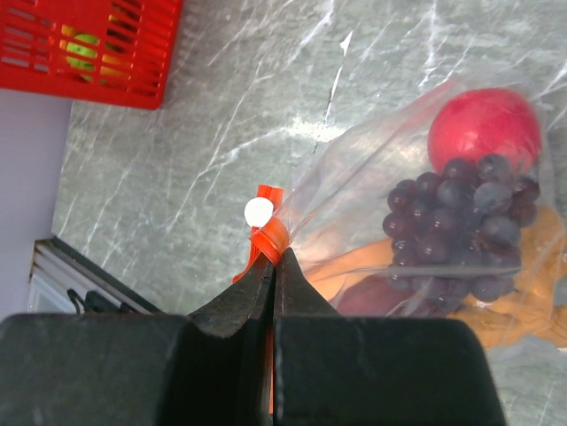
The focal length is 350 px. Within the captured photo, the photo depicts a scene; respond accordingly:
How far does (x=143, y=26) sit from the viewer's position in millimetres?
442

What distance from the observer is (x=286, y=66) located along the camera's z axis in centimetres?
41.4

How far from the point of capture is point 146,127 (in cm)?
53.5

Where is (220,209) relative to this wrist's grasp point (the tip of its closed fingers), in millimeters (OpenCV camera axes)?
(-88, -20, 319)

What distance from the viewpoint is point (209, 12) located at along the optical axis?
0.469 meters

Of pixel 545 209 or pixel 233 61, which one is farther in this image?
pixel 233 61

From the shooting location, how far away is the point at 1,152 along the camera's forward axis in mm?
594

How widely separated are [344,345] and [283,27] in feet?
1.470

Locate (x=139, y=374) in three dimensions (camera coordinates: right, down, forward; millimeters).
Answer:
(-13, 14, 30)

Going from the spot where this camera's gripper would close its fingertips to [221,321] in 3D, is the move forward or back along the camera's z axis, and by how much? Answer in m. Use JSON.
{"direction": "back", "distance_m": 0.077}

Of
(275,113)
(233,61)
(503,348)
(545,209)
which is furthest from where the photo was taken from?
(233,61)

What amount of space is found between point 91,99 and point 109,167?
7.41 inches

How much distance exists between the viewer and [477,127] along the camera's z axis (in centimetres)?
26.3

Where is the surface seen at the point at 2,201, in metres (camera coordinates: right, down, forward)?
(-0.520, -0.019, 0.621)

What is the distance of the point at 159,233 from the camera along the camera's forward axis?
1.726 ft

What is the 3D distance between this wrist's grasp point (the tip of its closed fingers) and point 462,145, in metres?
0.195

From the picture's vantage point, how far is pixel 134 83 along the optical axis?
0.458m

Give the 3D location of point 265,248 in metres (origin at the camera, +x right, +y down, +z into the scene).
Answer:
(-0.009, 0.014, 0.131)

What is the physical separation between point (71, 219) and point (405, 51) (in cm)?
62.6

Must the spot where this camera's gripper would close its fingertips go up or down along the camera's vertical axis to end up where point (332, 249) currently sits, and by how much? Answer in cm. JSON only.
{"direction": "down", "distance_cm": 2.3}

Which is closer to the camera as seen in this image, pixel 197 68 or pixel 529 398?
pixel 529 398

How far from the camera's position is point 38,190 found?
0.664 meters

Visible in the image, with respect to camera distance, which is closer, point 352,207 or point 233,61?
point 352,207

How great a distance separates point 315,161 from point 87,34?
0.975ft

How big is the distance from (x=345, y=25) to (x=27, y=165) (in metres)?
0.612

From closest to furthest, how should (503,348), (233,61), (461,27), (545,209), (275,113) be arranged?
1. (545,209)
2. (503,348)
3. (461,27)
4. (275,113)
5. (233,61)

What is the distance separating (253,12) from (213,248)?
0.309 m
